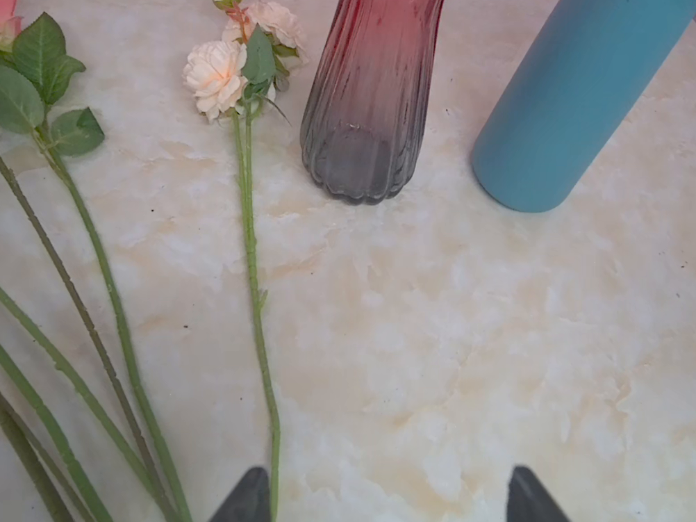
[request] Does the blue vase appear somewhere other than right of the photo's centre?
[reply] No.
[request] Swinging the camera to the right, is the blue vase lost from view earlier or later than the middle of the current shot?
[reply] Later.
